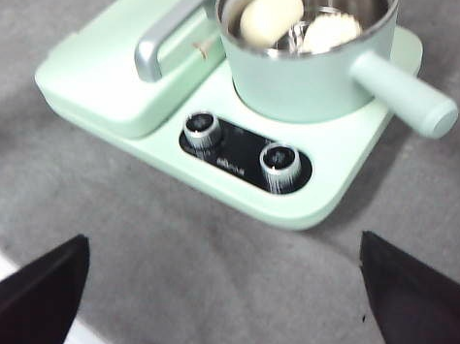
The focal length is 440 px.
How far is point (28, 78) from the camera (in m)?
0.624
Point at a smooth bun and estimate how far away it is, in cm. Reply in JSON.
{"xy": [273, 15], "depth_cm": 40.9}
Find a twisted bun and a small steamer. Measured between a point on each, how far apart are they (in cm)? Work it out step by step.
Twisted bun: at (330, 32), depth ≈ 37.1 cm
Small steamer: at (309, 78), depth ≈ 35.5 cm
Difference in the image plane ≈ 4.6 cm
Depth difference = 37.1 - 35.5 = 1.6 cm
Distance = √(difference in the image plane² + depth difference²) = √(4.6² + 1.6²) = 4.9 cm
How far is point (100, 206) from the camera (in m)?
0.457
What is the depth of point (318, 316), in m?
0.347
